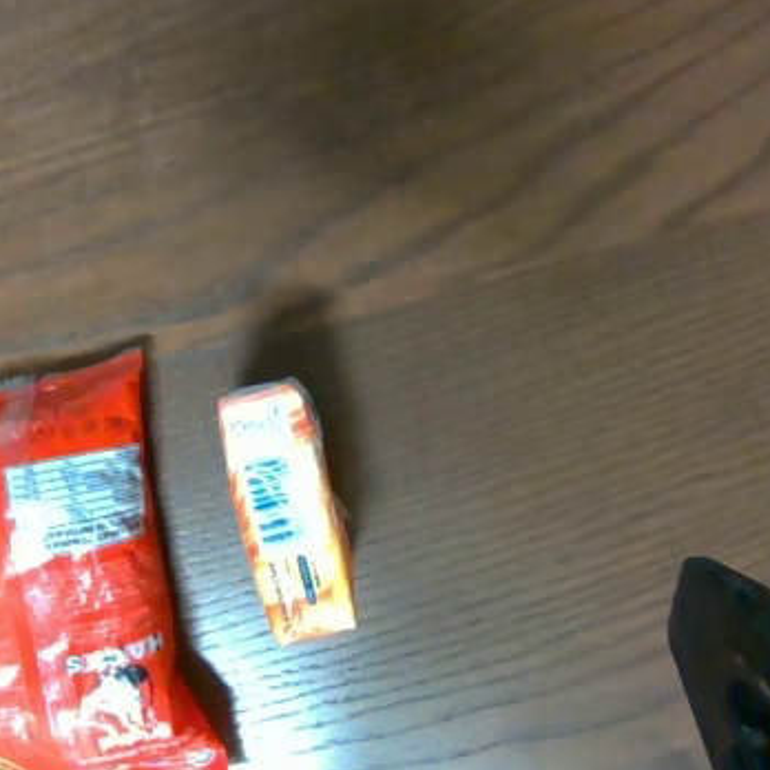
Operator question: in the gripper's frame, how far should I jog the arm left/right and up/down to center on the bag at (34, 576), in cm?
8.5 cm to the left; 8.6 cm down.
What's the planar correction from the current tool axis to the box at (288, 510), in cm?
0.2 cm to the left; 5.1 cm down.
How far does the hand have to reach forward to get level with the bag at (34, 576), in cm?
11.3 cm.
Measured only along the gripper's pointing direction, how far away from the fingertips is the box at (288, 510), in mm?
101 mm.
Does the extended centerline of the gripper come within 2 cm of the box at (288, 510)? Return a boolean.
False
